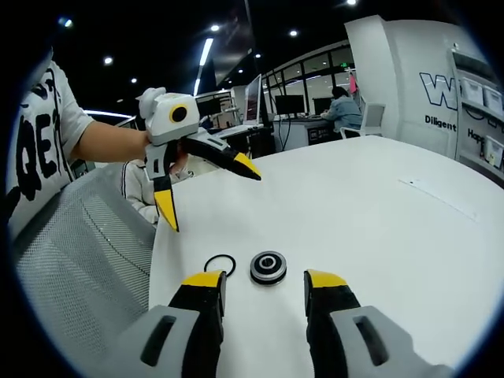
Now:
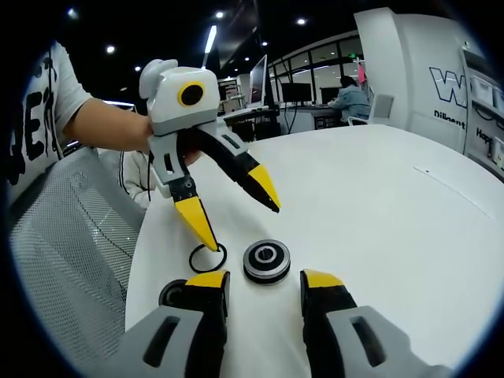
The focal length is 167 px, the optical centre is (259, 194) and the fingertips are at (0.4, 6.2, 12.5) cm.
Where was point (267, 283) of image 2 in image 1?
[269, 284]
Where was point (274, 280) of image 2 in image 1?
[274, 282]
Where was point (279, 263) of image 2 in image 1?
[278, 268]
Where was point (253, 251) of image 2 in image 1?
[257, 260]
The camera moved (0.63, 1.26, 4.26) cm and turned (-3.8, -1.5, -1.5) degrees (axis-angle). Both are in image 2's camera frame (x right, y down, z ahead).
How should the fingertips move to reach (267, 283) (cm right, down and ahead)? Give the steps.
In image 1: (269, 284)
Lens distortion: too large to triangulate
Depth: about 13.2 cm
Right of the camera: about 0.7 cm
Down from the camera: about 7.8 cm
Offset = (right, down, depth) - fingertips = (0.7, 7.8, 13.2) - (0.4, 6.2, 12.5) = (0.3, 1.6, 0.7) cm
Between the fingers? maybe
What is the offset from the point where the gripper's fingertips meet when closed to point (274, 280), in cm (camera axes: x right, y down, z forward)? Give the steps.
In image 1: (274, 282)
Lens distortion: too large to triangulate
Depth: about 13.1 cm
Right of the camera: about 1.3 cm
Down from the camera: about 7.5 cm
Offset = (right, down, depth) - fingertips = (1.3, 7.5, 13.1) - (0.4, 6.2, 12.5) = (0.9, 1.3, 0.6) cm
Between the fingers? maybe
